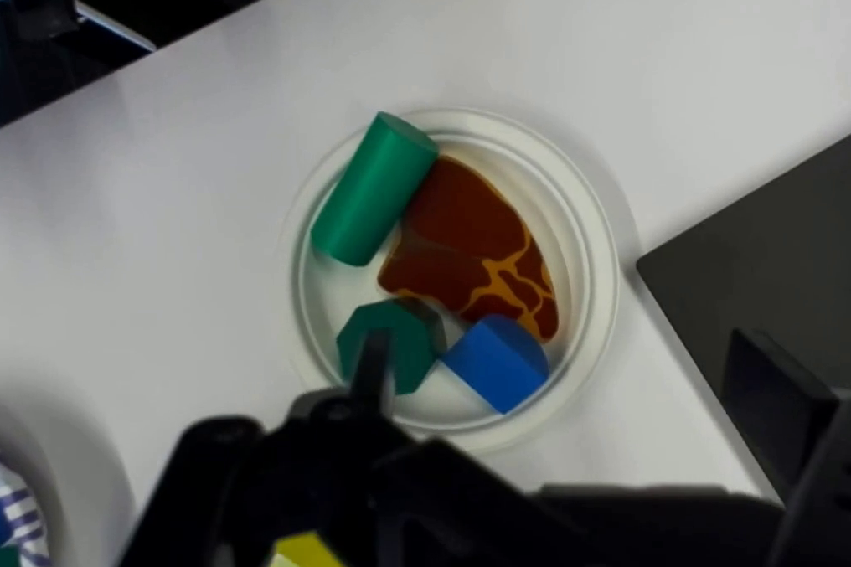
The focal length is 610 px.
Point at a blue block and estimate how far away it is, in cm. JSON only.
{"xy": [499, 364], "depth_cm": 24.5}
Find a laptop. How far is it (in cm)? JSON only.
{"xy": [840, 229], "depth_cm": 24.5}
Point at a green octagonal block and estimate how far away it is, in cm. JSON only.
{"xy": [410, 347], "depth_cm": 24.0}
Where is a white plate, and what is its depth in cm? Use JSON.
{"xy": [604, 272], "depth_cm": 25.9}
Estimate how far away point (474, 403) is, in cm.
27.0
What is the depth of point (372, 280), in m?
0.28
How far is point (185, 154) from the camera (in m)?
0.29
